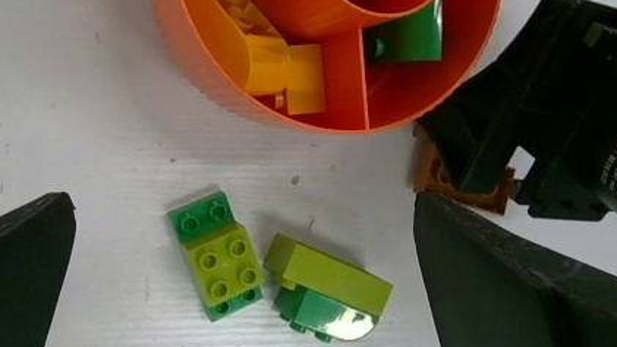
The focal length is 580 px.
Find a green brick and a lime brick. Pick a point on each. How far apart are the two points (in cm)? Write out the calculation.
Green brick: at (311, 311), depth ≈ 30.1 cm
Lime brick: at (298, 265), depth ≈ 29.7 cm
Gap in the image plane ≈ 2.6 cm
Depth gap = 30.1 − 29.7 = 0.4 cm
Distance = √(gap in the image plane² + depth gap²) = √(2.6² + 0.4²) = 2.6 cm
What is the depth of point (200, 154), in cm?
30.9
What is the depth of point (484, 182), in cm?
27.9
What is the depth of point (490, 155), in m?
0.269
